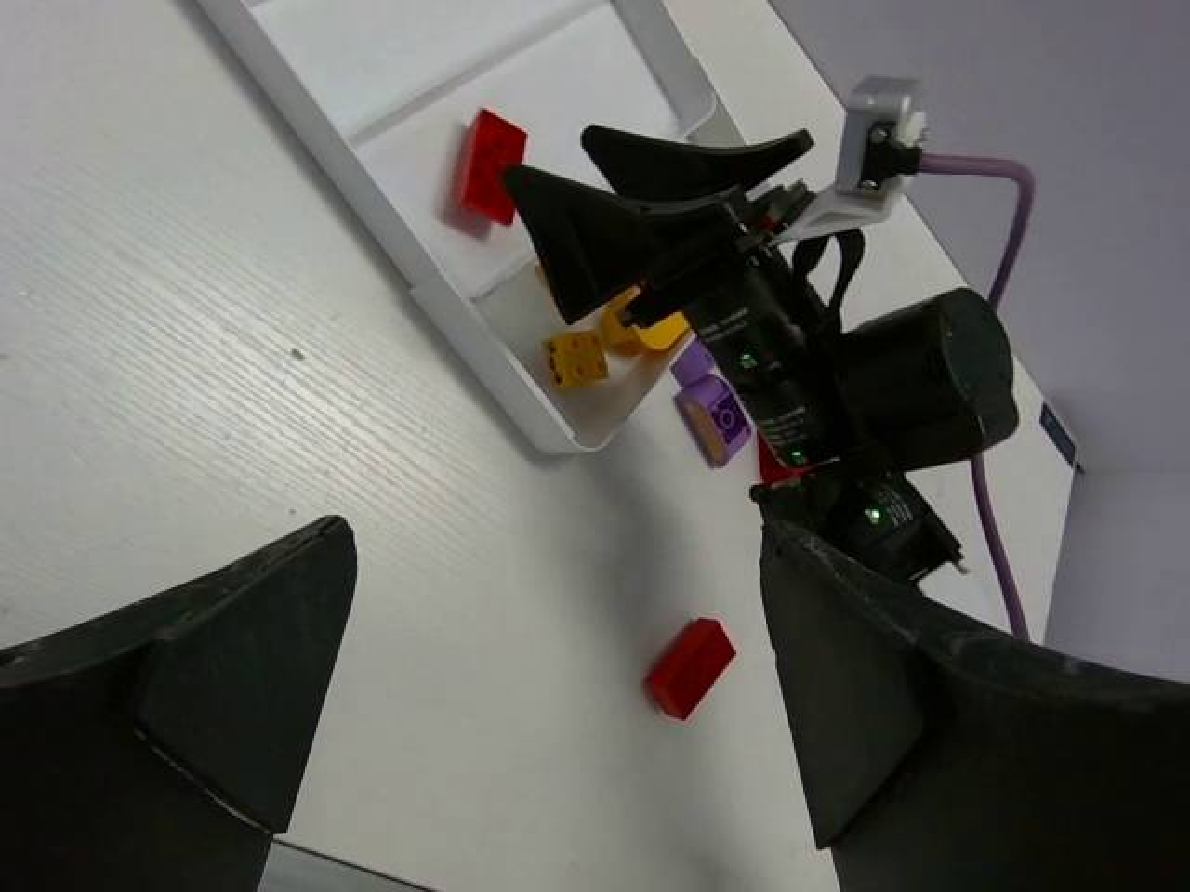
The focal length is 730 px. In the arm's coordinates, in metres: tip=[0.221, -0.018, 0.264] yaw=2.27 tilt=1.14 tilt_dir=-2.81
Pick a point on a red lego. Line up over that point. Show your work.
Red lego: pixel (700, 651)
Spot straight below the gripper: (247, 538)
Offset right in the picture ≈ 0.285 m
Offset up in the picture ≈ -0.073 m
Picture right, in the arm's axes = (cos(yaw), sin(yaw)) = (cos(2.27), sin(2.27)) = (-0.644, 0.765)
Picture up, in the arm's axes = (-sin(yaw), cos(yaw)) = (-0.765, -0.644)
Move = offset right × picture right + offset up × picture up = 0.285 × (-0.644, 0.765) + (-0.073) × (-0.765, -0.644) = (-0.128, 0.265) m
Target = tip + move = (0.221, -0.018) + (-0.128, 0.265) = (0.093, 0.247) m
Distance to move = √((-0.128)² + 0.265²) = 0.294 m
Lined up to begin with (within 0.02 m)? 0.294 ≥ 0.02, so no
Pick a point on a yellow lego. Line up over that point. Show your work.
Yellow lego: pixel (577, 357)
Spot straight below the gripper: (247, 538)
Offset right in the picture ≈ 0.178 m
Offset up in the picture ≈ 0.112 m
Picture right, in the arm's axes = (cos(yaw), sin(yaw)) = (cos(2.27), sin(2.27)) = (-0.644, 0.765)
Picture up, in the arm's axes = (-sin(yaw), cos(yaw)) = (-0.765, -0.644)
Move = offset right × picture right + offset up × picture up = 0.178 × (-0.644, 0.765) + 0.112 × (-0.765, -0.644) = (-0.200, 0.064) m
Target = tip + move = (0.221, -0.018) + (-0.200, 0.064) = (0.021, 0.046) m
Distance to move = √((-0.200)² + 0.064²) = 0.210 m
Lined up to begin with (within 0.02 m)? 0.210 ≥ 0.02, so no
